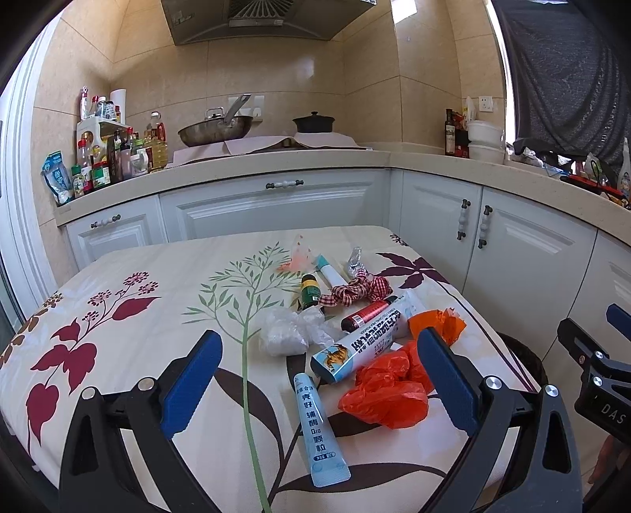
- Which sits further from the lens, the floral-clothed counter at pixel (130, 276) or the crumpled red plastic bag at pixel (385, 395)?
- The floral-clothed counter.
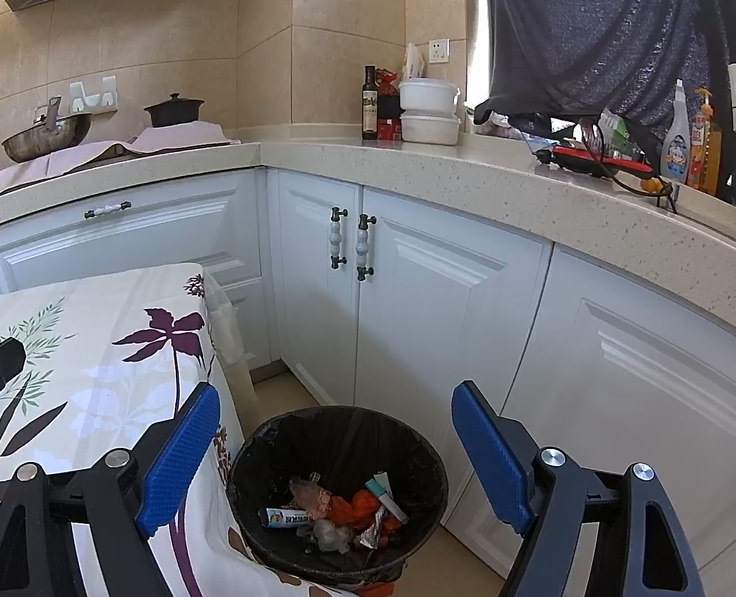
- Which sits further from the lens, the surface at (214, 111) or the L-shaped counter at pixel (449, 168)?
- The surface at (214, 111).
